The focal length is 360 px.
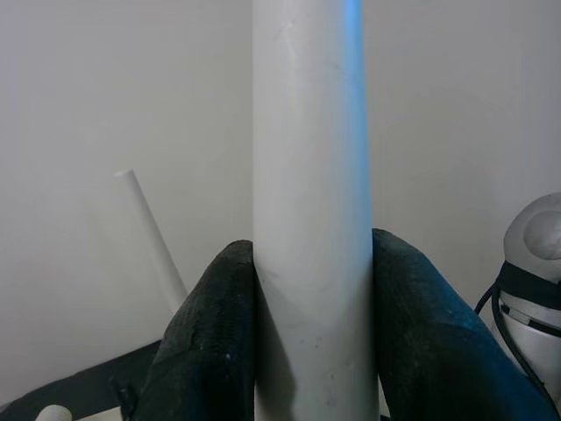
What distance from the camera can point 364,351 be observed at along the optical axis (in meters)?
0.07

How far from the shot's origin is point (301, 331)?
2.91 inches

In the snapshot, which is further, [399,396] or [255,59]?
[255,59]

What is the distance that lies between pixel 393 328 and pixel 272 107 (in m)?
0.05

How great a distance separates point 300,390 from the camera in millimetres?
74

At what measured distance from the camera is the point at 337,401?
0.243 feet

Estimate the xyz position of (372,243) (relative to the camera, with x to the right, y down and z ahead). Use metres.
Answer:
(0.021, 0.008, 0.085)

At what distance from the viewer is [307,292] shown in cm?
7.4

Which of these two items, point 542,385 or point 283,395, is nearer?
point 283,395

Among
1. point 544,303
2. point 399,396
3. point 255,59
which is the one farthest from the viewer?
point 544,303

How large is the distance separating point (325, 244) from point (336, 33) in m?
0.05

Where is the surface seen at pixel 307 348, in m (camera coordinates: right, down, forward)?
(0.004, 0.028, 0.073)

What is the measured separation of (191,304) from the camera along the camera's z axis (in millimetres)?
68

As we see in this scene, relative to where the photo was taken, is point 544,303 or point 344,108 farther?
point 544,303

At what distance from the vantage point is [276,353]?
0.08m

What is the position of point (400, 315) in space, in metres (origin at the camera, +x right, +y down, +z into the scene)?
(0.021, 0.019, 0.066)

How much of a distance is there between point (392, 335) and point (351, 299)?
0.01m

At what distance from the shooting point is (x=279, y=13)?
8.0 cm

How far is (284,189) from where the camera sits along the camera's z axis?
0.08 meters

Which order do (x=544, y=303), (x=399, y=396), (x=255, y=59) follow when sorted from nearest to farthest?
1. (x=399, y=396)
2. (x=255, y=59)
3. (x=544, y=303)

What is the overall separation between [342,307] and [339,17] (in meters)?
0.06
